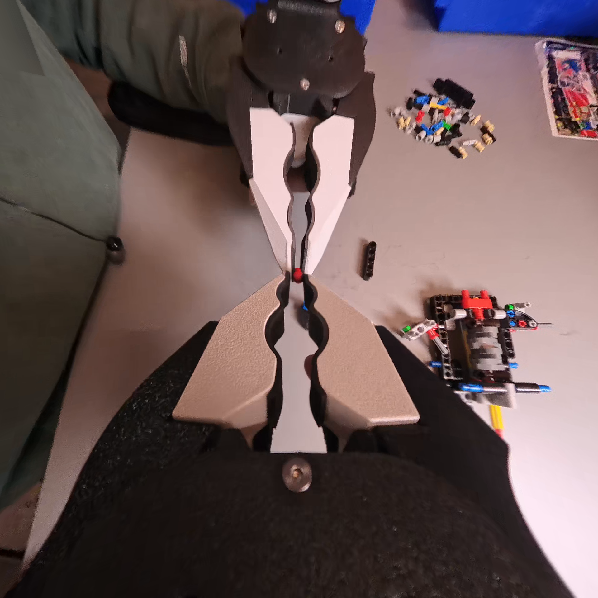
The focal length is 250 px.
Report the point-to-point distance between the instruction booklet at (572, 97) and the model at (475, 343). Tell me briefly.
Straight line: 36.6cm.

Tell me how far into the scene the instruction booklet at (572, 97) sits, measured from the camera. Answer in a sentence.
It's about 31.0cm away.

The spot at pixel (270, 67) — depth? Tell me briefly.
About 14.5cm from the camera.

Tell me how far into the scene the model at (475, 343) sits, measured from the camera. Answer in a sentence.
The camera is 19.5cm from the model at (475, 343).

